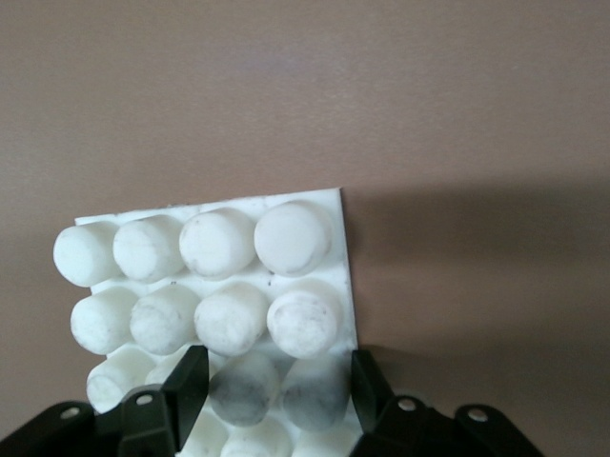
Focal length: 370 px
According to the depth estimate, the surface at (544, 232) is five inches from the camera.
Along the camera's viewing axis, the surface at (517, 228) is five inches out.
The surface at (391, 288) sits six inches from the camera.
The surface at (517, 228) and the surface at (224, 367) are five inches apart.
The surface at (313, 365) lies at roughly six inches from the camera.
